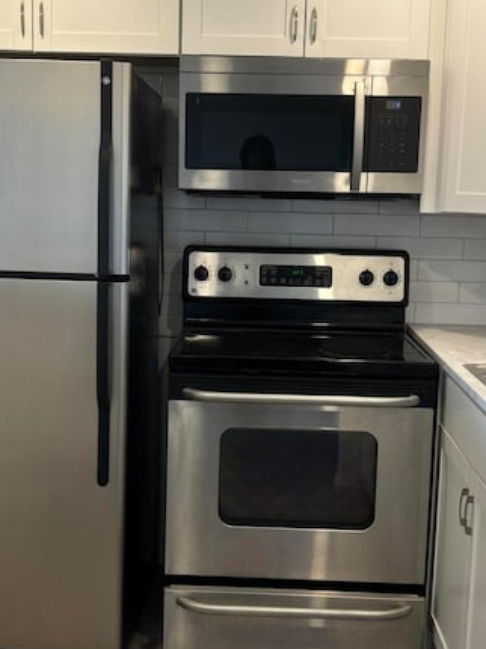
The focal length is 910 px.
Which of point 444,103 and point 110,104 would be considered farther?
point 444,103

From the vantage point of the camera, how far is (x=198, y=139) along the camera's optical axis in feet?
9.20

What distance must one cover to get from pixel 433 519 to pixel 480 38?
4.71ft

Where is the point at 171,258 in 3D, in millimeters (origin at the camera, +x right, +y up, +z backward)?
(-253, 230, -3192)

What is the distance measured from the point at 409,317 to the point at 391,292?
0.16 metres

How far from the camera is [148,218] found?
2.81 m

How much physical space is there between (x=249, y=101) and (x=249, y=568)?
1391mm

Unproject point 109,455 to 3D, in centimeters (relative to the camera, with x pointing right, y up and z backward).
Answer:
(-37, -36, -248)

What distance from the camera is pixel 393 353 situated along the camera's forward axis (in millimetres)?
2717

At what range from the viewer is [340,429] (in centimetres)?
258

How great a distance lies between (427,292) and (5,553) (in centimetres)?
165

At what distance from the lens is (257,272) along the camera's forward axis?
309 cm

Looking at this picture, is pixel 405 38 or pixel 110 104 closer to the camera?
pixel 110 104

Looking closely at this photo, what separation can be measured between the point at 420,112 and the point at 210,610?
63.6 inches

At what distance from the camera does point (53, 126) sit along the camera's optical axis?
2385 millimetres

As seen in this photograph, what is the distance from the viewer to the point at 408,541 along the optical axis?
2622 mm

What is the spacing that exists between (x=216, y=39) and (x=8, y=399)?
1255 mm

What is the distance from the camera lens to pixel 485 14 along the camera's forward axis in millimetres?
2737

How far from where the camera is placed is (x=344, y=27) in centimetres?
280

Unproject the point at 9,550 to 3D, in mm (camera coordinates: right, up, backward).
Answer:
(-657, -636, -2529)
